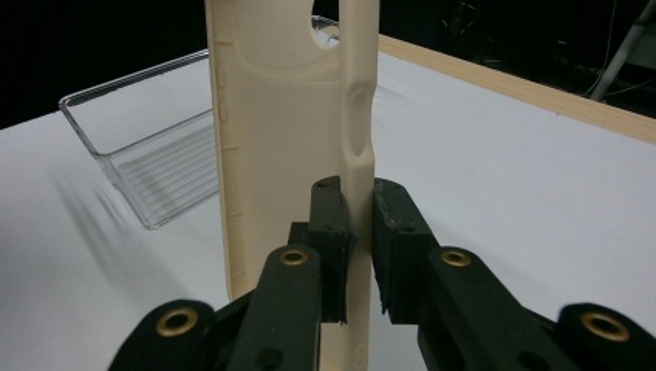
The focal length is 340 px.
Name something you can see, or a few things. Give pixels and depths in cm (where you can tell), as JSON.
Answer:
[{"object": "side wall", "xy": [356, 224], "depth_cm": 9.1}, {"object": "clear tray", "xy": [144, 147]}]

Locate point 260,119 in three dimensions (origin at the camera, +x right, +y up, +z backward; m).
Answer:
(-0.023, 0.022, -0.114)

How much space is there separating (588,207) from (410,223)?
0.830ft

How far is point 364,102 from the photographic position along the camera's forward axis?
79 mm

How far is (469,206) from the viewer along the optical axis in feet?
0.849

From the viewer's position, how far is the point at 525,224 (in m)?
0.244

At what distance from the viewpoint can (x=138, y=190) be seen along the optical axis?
0.919ft

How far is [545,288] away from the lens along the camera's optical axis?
8.21 inches

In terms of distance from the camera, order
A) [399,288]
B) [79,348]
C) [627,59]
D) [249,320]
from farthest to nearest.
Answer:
[627,59] → [79,348] → [399,288] → [249,320]

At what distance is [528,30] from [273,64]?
178.1cm

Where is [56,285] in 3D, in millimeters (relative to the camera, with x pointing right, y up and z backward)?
(-179, -66, -220)

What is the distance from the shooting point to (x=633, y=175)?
0.278m

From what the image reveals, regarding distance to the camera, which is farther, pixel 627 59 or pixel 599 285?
pixel 627 59

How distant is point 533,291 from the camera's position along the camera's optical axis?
207 millimetres

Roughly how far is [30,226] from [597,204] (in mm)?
436

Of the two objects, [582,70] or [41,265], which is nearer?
[41,265]

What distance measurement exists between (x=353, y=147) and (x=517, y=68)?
1.881m

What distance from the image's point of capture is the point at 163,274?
224 mm
